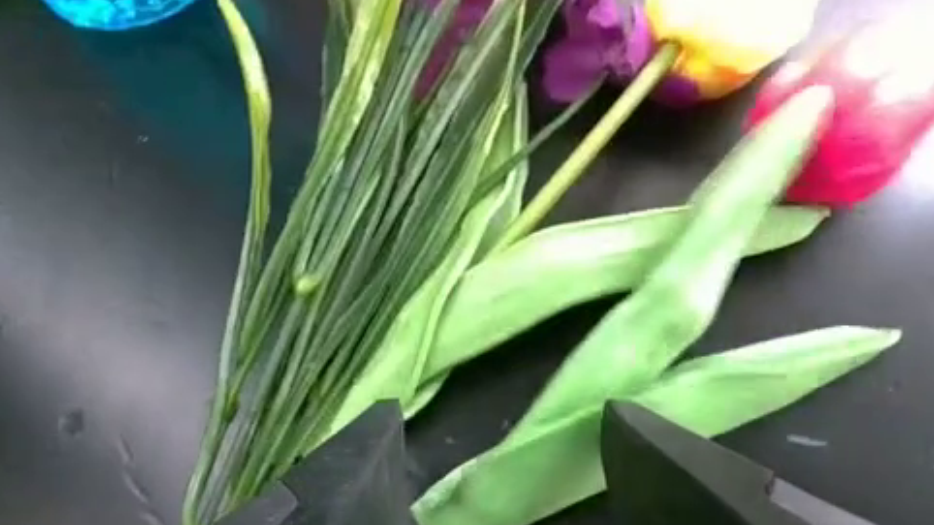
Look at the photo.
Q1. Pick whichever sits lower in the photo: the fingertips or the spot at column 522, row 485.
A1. the spot at column 522, row 485

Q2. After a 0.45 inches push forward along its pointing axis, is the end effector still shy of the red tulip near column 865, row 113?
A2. yes

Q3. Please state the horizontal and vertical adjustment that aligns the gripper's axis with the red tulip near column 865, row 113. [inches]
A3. 2.6 inches right / 2.0 inches up

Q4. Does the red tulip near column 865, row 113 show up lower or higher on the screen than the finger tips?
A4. higher

